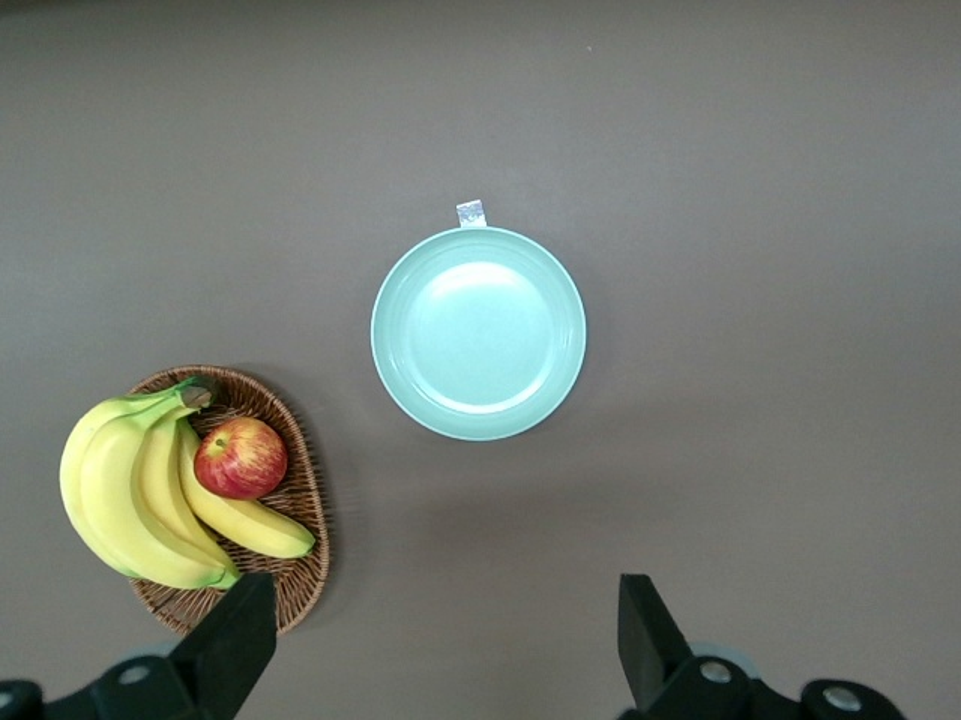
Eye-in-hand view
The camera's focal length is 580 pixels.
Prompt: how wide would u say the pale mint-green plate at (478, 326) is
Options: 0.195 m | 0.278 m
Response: 0.195 m

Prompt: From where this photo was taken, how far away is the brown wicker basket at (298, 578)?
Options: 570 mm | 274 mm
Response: 570 mm

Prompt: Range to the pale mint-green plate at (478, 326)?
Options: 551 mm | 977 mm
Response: 551 mm

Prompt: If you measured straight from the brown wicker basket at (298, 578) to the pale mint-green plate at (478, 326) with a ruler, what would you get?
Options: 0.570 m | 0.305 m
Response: 0.305 m

